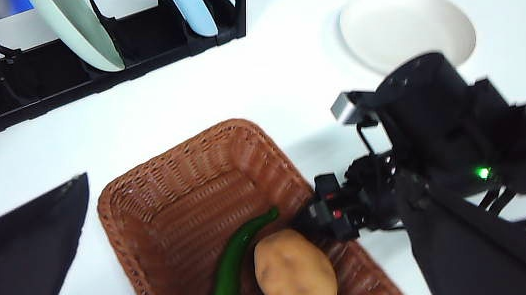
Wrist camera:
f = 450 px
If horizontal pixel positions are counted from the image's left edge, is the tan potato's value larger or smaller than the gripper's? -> Larger.
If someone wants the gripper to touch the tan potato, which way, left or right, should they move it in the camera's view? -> Right.
